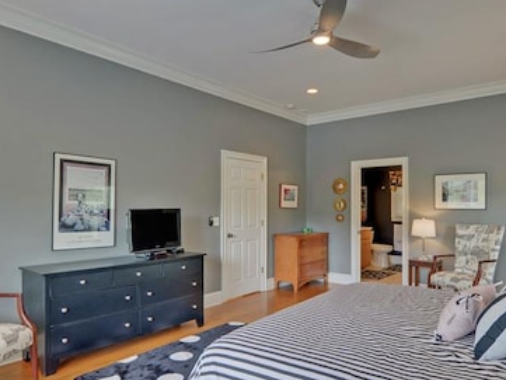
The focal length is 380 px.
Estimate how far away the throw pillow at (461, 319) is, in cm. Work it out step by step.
Edges: (468, 291), (450, 341)
Actual size ≈ 25.8 cm
Apparent size = √((468 - 450)² + (341 - 291)²) = 53 px
Distance = focal length · actual size / apparent size = 380 · 25.8 / 53 = 185.0 cm
